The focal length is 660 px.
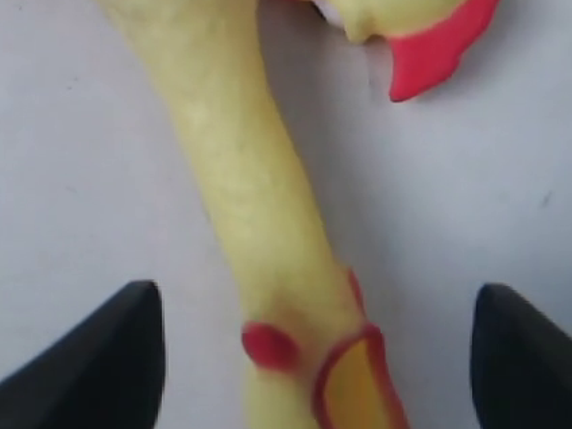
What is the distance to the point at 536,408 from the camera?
9.2 cm

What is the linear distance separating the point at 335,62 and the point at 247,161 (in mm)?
57

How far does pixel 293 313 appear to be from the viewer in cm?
15.2

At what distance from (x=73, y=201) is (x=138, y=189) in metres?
0.018

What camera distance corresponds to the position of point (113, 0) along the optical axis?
0.470 feet

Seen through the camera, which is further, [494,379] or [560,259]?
[560,259]

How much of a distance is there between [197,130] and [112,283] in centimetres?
6.4

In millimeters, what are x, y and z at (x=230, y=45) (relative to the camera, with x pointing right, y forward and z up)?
(-13, 149, 39)

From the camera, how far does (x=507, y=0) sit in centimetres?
19.4

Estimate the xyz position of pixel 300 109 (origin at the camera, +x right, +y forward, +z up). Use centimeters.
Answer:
(0.4, 19.3, 3.1)

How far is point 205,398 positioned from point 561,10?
6.14 inches

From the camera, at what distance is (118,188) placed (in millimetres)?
192

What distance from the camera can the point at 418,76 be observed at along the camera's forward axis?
0.178m

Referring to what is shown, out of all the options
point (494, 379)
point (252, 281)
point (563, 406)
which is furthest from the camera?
point (252, 281)

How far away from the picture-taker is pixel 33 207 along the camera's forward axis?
7.52 inches

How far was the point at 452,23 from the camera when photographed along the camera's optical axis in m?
0.172

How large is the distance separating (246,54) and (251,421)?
87mm

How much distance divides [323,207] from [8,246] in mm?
89

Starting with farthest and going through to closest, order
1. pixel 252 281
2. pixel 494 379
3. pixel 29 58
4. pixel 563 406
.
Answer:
pixel 29 58
pixel 252 281
pixel 494 379
pixel 563 406

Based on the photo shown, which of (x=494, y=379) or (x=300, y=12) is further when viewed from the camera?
(x=300, y=12)

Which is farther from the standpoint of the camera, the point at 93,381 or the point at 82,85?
the point at 82,85

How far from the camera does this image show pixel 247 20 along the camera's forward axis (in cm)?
15.2

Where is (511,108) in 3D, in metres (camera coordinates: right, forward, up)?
(0.068, 0.196, 0.032)
